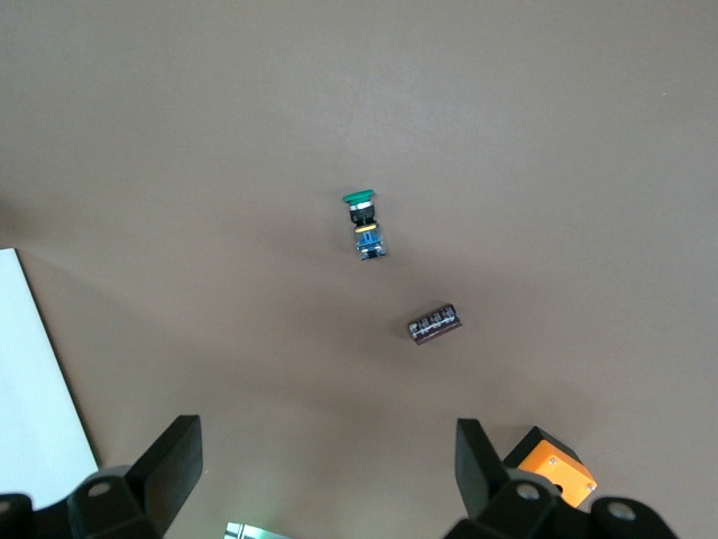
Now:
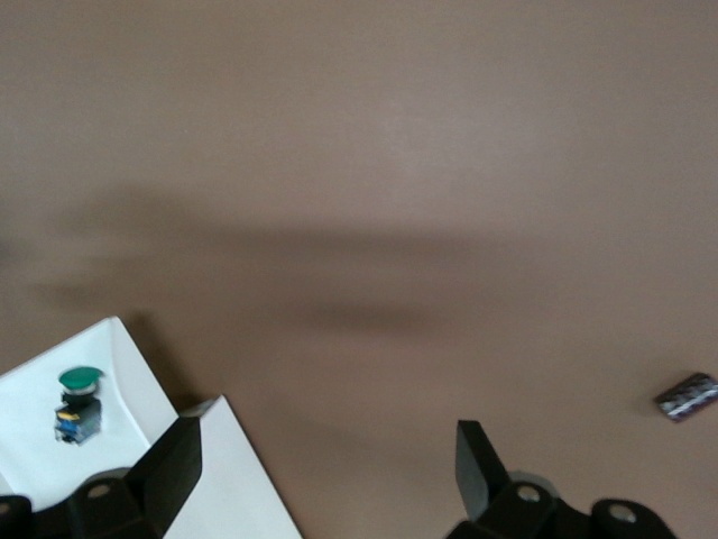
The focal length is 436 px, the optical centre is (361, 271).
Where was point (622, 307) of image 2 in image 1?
[388, 231]
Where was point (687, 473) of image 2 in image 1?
[431, 396]
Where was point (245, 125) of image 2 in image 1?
out of view
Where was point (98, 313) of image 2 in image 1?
out of view
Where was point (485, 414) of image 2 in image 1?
[259, 317]
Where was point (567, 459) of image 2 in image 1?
[329, 371]
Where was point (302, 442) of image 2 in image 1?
[89, 322]
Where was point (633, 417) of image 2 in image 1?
[390, 338]
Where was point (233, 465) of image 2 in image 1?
[2, 325]
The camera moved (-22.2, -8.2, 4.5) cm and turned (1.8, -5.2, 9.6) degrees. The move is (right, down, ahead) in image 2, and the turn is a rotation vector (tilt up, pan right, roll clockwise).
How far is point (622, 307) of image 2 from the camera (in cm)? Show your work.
In image 1: (388, 231)
Lens distortion: small
With the camera's turn undone = (388, 231) rotated by (-1.8, 5.2, -9.6) degrees = (422, 237)
Disparity in x = 422 - 622 = -200 px
Pixels from centre = 422 - 361 = 61 px
Depth = (focal length × move right - pixels from centre × move ahead) / disparity = (436 × (-22.2) - 61 × 4.5) / (-200) = (-9679.2 - 274.5) / (-200) = -9953.7 / (-200) = 49.8 cm
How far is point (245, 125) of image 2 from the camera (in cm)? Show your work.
In image 1: out of view, so can't triangulate
Depth ≈ 49.6 cm
